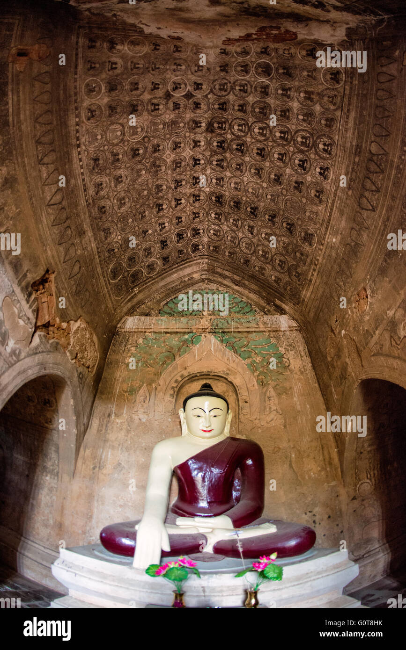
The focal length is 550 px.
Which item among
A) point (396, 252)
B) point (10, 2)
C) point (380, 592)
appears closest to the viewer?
point (10, 2)

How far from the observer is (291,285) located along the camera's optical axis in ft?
25.6

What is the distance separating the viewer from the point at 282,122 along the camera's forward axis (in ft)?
19.9

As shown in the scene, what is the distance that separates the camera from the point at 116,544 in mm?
5141

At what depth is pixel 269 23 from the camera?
501cm

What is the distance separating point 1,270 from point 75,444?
2.98 meters

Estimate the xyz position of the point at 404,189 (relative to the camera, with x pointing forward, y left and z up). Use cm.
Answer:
(514, -188, 127)

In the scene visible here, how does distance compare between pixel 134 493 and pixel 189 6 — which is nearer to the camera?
pixel 189 6

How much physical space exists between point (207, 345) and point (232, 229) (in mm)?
1717

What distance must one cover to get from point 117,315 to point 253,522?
145 inches

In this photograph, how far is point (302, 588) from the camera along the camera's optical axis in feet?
15.7

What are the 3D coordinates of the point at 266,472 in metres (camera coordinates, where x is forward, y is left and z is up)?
(7.43, -0.86, -1.99)

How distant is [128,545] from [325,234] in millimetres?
4099

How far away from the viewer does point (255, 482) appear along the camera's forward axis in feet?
20.2

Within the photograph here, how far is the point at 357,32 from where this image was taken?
4812mm

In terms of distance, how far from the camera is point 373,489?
299 inches

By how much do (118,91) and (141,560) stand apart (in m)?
4.61

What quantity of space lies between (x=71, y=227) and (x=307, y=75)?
304 cm

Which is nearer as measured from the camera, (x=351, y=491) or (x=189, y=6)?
(x=189, y=6)

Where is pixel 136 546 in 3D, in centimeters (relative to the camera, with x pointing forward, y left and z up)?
(496, 60, -200)

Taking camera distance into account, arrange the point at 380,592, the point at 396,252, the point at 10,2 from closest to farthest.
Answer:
the point at 10,2
the point at 396,252
the point at 380,592

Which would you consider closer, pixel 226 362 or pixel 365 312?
pixel 365 312

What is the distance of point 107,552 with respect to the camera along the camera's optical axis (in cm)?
520
